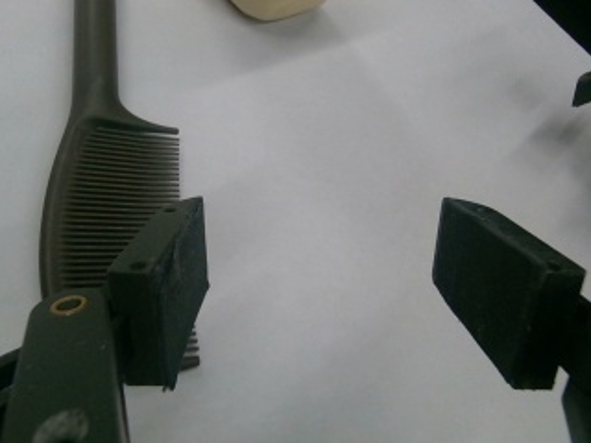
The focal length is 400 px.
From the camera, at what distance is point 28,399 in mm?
49

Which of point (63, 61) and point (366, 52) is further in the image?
point (366, 52)

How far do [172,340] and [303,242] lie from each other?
0.121 metres

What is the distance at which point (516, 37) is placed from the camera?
0.400m

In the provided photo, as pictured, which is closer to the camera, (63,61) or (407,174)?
(63,61)

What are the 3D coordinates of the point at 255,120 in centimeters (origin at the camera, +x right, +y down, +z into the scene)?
(-2.2, -5.4, 21.5)

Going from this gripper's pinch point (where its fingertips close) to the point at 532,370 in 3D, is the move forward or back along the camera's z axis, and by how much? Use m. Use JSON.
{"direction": "back", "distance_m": 0.036}

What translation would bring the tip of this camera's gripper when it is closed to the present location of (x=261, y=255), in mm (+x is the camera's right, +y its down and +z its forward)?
(-22, 9, 69)

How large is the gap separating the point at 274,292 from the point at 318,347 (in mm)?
31

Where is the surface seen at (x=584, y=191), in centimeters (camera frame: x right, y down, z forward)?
(23.2, -2.4, 32.8)

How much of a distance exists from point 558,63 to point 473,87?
0.530 feet

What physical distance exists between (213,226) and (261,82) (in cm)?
9.9

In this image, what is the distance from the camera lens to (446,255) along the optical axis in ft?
0.350

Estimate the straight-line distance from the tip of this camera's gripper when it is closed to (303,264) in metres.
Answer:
0.077

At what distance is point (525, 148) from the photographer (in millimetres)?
320

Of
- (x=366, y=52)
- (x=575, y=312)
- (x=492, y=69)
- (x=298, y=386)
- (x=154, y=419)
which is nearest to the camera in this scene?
(x=575, y=312)

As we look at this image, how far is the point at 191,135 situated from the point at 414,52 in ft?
0.680

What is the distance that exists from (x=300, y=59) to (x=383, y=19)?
0.353ft

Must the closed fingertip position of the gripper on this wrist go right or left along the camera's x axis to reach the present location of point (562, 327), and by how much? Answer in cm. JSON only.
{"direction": "right", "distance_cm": 4.2}

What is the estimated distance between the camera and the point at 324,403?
165mm

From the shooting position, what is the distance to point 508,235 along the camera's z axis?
3.28 inches

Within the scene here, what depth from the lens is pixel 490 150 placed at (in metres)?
0.298

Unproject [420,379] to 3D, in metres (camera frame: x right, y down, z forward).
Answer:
(0.058, 0.074, 0.189)

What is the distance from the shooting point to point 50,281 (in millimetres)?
139

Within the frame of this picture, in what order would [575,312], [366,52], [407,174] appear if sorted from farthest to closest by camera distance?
[366,52] > [407,174] > [575,312]

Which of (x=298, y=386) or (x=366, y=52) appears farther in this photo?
(x=366, y=52)

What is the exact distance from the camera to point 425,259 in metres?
0.223
